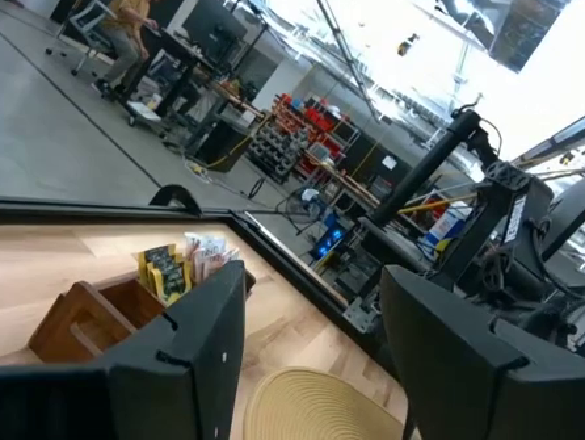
(1) Compute the displacement from the fingertips to the tray @ 100,315 in the end-effector frame.
Solution: 14.2 cm to the left / 12.4 cm down / 16.7 cm forward
